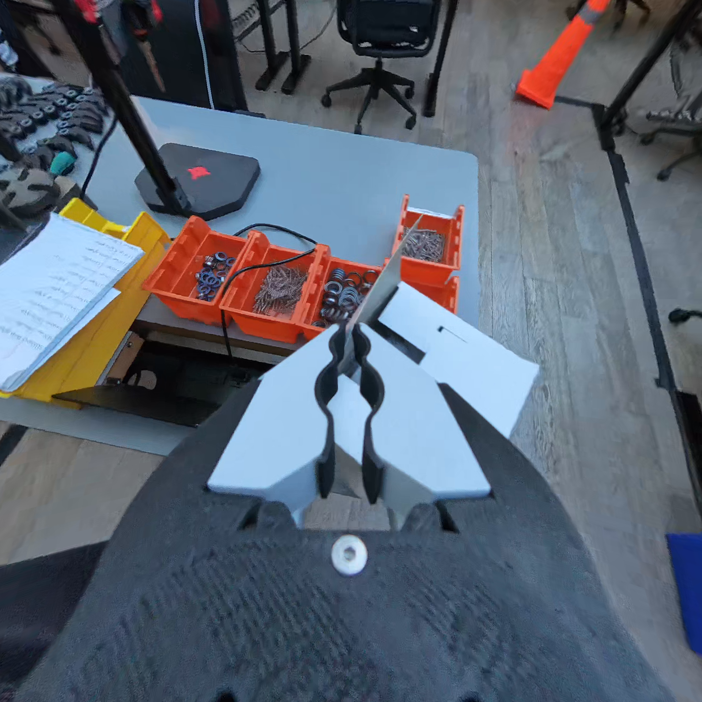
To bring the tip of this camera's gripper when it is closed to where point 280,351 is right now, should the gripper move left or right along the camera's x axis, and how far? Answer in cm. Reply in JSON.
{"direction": "left", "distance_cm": 10.9}

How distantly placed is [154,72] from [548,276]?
1.710m

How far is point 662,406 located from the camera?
4.099ft

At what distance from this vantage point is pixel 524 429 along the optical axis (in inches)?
46.26

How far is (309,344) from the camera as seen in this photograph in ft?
0.372

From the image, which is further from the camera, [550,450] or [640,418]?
[640,418]

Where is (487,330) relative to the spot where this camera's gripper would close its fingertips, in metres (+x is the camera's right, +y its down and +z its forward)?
(0.632, -0.080, 1.214)

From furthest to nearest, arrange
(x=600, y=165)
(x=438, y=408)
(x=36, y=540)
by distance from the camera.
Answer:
(x=600, y=165)
(x=36, y=540)
(x=438, y=408)

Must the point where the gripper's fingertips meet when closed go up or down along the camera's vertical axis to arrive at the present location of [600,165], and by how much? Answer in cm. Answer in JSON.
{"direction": "up", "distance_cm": 122.6}

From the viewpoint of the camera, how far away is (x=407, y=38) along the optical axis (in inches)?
64.80

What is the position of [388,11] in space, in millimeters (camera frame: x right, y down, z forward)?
(196, -1779, 1542)

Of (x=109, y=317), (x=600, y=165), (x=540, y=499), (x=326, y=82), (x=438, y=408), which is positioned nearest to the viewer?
(x=540, y=499)

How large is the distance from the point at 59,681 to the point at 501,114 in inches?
118.50

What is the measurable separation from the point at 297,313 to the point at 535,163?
7.664ft

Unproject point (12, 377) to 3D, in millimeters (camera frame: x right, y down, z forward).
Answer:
(-338, 26, 294)

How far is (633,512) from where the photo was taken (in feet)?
3.498

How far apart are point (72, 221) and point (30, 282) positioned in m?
0.095

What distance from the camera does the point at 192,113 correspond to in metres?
0.695

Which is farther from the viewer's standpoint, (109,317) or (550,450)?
(550,450)

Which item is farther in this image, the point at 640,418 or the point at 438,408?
the point at 640,418

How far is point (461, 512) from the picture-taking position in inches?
2.37

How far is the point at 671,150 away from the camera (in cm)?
208.9

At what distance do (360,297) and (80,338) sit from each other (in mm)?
375

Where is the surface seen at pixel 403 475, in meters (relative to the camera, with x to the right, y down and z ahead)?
(0.012, 0.028, 0.067)

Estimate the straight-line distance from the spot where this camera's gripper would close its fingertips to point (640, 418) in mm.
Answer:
1634

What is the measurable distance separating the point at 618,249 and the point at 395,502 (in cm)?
223.7

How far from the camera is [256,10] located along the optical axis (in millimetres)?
2557
